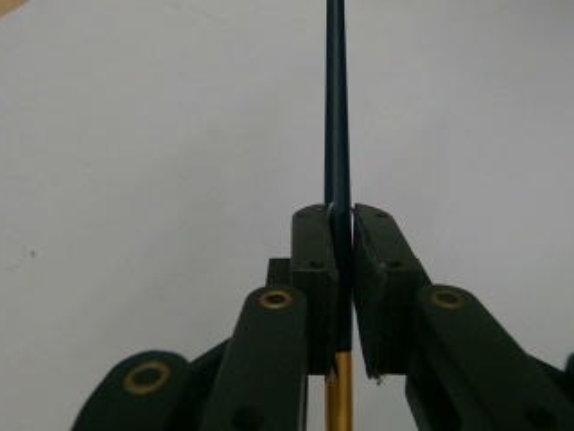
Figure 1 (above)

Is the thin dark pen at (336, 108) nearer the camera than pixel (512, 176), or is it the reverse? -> the thin dark pen at (336, 108)
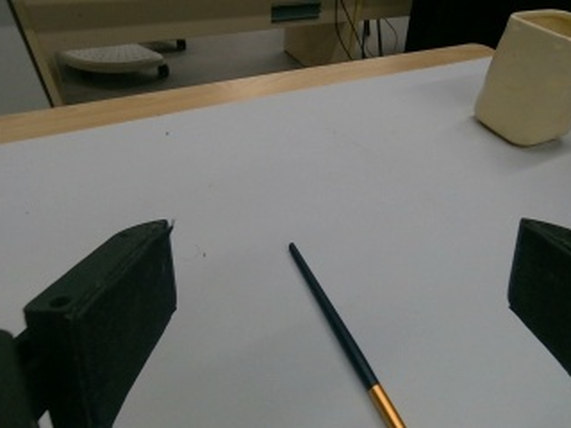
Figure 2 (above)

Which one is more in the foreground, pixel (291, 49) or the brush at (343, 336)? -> the brush at (343, 336)
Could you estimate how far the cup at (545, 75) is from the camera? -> 336 mm
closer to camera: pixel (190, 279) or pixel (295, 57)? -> pixel (190, 279)
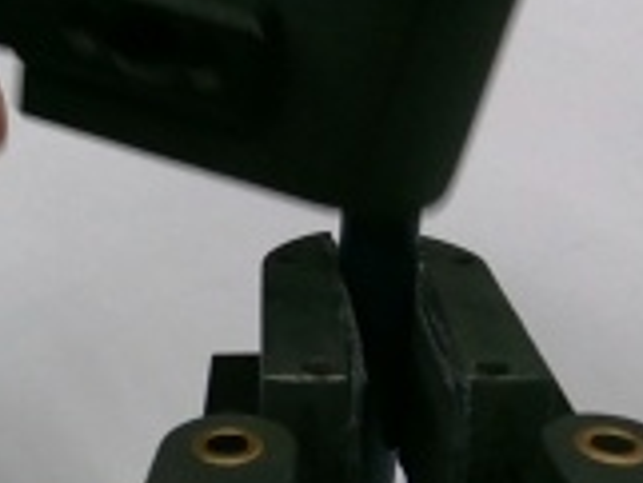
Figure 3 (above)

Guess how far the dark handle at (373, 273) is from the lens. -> 86 mm
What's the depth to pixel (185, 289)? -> 261 mm
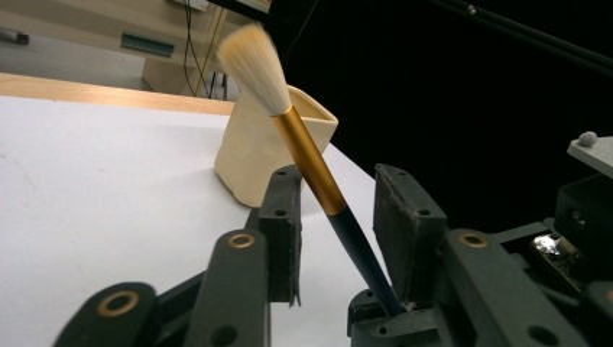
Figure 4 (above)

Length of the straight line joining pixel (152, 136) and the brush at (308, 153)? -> 314 mm
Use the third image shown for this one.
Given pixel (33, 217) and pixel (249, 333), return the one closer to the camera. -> pixel (249, 333)
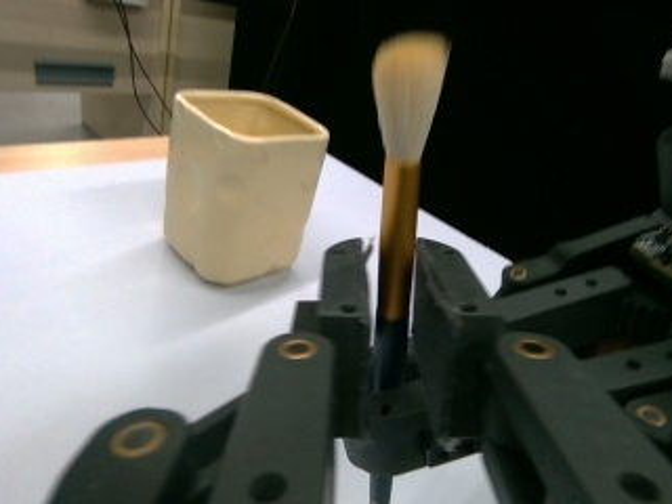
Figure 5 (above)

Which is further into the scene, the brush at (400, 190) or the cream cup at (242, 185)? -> the cream cup
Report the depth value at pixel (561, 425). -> 55 mm
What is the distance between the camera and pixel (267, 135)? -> 337 mm
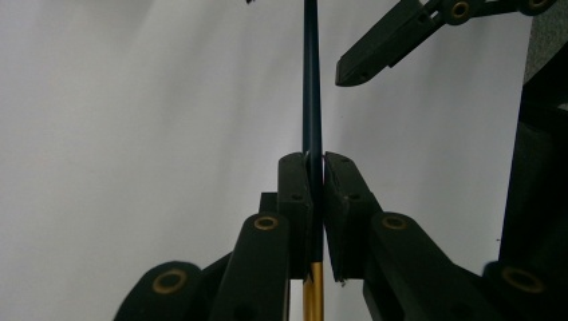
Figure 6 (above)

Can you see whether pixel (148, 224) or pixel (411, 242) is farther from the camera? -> pixel (148, 224)
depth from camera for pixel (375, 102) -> 198 mm
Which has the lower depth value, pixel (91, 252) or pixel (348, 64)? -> pixel (348, 64)
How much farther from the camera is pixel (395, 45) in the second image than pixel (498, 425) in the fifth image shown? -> 1777 mm
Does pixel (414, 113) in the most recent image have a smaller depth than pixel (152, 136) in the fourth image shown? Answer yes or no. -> yes
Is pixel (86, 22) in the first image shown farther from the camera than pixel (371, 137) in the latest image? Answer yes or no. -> yes
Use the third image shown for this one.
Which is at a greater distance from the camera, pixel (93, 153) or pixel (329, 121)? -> pixel (93, 153)
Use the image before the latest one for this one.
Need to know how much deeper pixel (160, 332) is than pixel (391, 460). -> 153 mm
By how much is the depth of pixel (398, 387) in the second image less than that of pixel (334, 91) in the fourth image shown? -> 1005 mm
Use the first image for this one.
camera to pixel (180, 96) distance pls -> 245 mm
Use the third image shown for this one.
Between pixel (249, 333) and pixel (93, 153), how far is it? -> 112 mm
